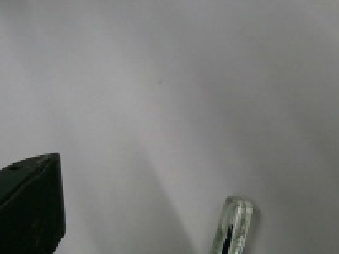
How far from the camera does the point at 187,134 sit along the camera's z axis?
5.53 inches

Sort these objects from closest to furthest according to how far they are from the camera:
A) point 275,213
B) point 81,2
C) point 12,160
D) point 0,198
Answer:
point 0,198 < point 275,213 < point 12,160 < point 81,2

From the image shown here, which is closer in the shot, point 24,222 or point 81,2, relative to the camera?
point 24,222

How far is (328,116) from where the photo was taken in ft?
0.442

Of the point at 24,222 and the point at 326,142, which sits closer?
the point at 24,222

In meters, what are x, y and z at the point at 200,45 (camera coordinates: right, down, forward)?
(0.014, -0.036, 0.158)

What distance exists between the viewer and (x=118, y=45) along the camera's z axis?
0.165 meters

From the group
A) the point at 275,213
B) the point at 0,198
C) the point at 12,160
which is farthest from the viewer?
the point at 12,160

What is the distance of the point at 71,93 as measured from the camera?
0.157 m

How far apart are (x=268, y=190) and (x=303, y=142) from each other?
0.023m

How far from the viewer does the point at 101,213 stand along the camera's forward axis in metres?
0.132

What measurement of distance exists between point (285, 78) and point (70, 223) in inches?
3.97

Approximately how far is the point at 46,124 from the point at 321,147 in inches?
4.30

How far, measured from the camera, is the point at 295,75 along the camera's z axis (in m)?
0.145

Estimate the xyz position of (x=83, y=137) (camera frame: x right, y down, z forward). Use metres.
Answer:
(-0.034, 0.004, 0.147)

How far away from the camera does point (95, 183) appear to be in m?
0.137

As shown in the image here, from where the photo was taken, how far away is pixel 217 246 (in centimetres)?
11.6

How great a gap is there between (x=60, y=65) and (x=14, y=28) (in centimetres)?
3.5

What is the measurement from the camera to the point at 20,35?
17.6 cm

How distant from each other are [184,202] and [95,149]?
42 millimetres

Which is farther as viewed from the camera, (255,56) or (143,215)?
(255,56)

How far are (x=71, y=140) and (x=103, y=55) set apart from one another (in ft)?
0.139

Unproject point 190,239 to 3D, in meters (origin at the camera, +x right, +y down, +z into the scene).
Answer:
(0.008, 0.039, 0.122)
